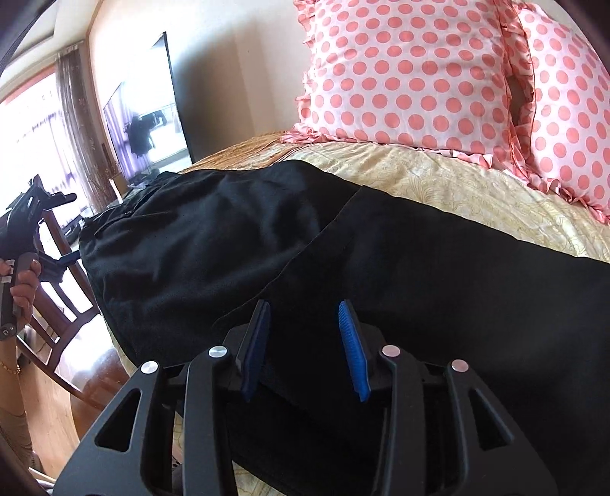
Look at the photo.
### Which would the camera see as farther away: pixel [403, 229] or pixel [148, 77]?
Pixel [148, 77].

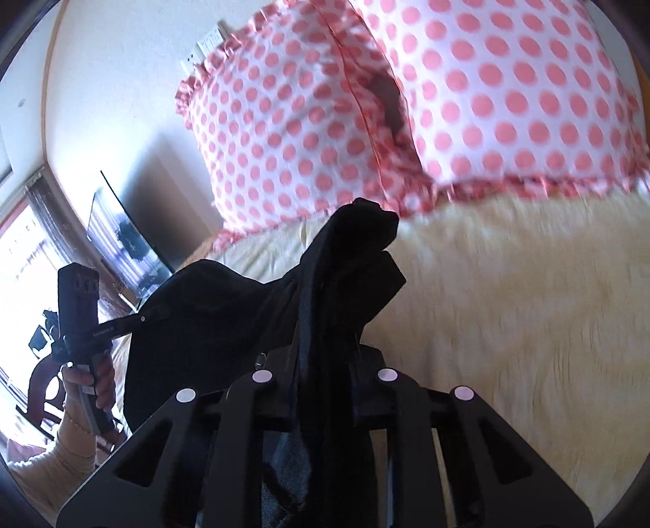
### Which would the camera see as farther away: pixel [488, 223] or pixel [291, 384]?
Pixel [488, 223].

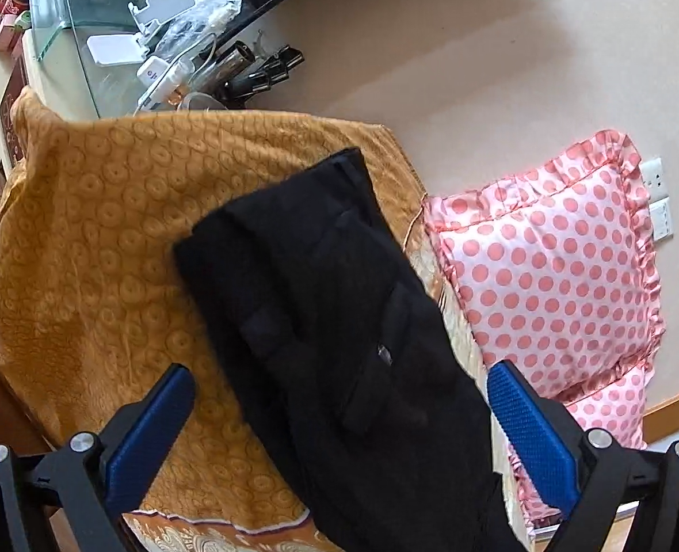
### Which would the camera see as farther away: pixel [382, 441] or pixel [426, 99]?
Pixel [426, 99].

